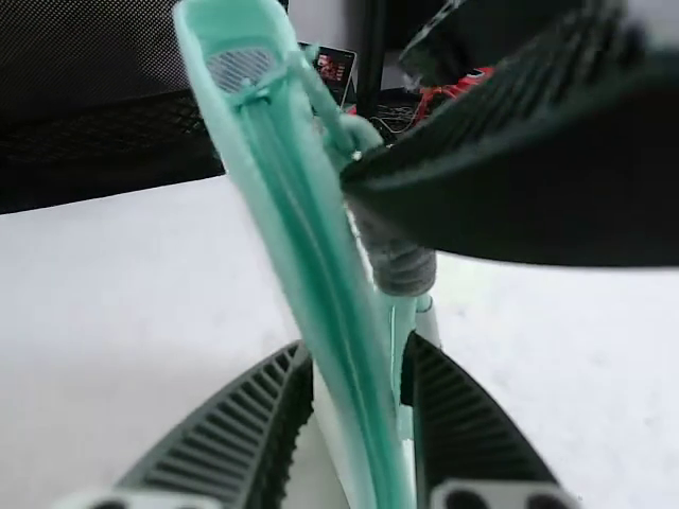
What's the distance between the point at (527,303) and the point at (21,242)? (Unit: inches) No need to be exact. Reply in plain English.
It's about 16 inches.
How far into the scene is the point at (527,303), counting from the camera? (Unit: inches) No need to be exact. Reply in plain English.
It's roughly 14 inches from the lens.
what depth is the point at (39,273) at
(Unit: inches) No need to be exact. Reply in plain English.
It's 15 inches away.
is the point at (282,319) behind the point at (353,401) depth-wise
Yes.
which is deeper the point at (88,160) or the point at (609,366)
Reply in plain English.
I'd go with the point at (88,160).
